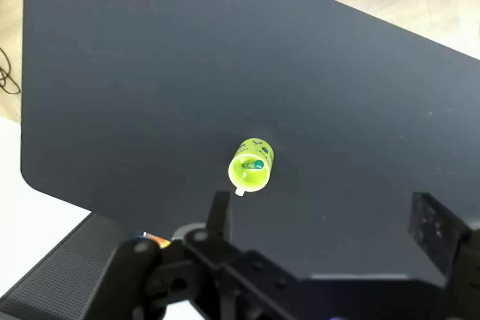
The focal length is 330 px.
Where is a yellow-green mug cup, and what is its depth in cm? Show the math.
Position in the image: (249, 179)
Opposite edges: (244, 192), (257, 138)
Apparent size = √((257 − 244)² + (192 − 138)²) = 56 px
Real size ≈ 12.3 cm
Distance = focal length × real size ÷ apparent size = 330 × 12.3 ÷ 56 = 72.5 cm
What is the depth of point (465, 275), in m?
0.089
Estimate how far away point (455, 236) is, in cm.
12.6
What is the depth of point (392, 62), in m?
0.648
